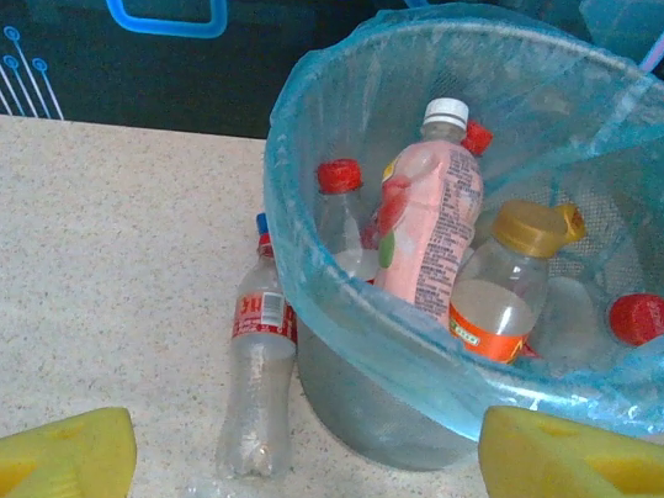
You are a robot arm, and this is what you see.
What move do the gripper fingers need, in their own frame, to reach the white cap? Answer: Right by 9.7 centimetres / up by 1.4 centimetres / forward by 27.4 centimetres.
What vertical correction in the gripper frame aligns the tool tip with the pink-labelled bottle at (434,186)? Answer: Down by 2.5 centimetres.
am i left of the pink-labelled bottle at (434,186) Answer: Yep.
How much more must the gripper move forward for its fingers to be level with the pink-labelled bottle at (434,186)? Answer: About 22.4 centimetres.
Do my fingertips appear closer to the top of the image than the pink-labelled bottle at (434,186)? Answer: Nope.
